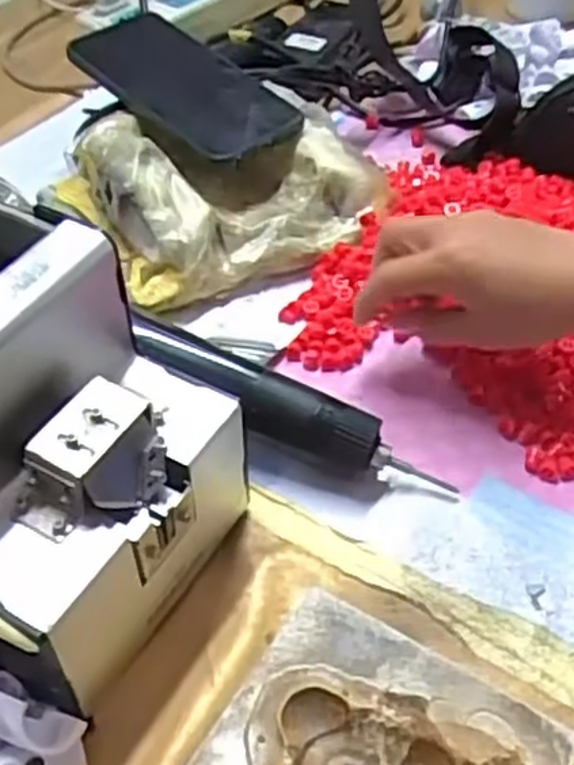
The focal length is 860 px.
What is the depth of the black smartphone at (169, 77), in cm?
61.2
